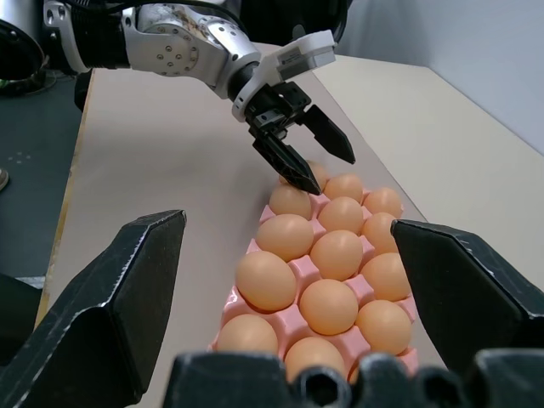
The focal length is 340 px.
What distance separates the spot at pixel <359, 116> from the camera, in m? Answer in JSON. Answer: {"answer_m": 0.574}
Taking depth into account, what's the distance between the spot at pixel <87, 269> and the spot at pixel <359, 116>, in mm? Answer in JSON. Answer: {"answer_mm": 567}
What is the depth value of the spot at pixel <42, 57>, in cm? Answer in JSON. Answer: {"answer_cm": 27.9}
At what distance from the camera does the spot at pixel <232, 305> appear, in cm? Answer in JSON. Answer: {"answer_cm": 23.1}
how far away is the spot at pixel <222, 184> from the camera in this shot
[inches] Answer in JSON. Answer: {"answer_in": 14.5}
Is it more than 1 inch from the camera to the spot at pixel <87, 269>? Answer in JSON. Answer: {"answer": true}
